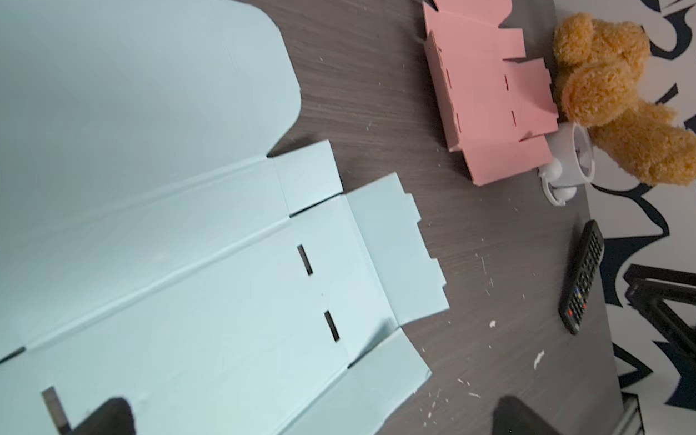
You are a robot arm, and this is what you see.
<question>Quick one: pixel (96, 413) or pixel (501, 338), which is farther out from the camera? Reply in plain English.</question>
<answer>pixel (501, 338)</answer>
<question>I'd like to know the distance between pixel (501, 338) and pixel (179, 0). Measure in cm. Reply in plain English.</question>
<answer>Just about 41.0 centimetres.</answer>
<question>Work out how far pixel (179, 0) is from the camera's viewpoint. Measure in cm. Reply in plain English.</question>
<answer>20.5 centimetres, roughly.</answer>
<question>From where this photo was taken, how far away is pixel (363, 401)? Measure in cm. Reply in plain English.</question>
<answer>Approximately 24.5 centimetres.</answer>
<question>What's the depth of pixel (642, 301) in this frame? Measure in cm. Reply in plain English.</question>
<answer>That's 28.7 centimetres.</answer>
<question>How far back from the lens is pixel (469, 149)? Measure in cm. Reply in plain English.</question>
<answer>It's 41.3 centimetres away.</answer>
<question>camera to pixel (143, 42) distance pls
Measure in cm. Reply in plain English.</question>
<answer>Roughly 18.9 centimetres from the viewpoint.</answer>
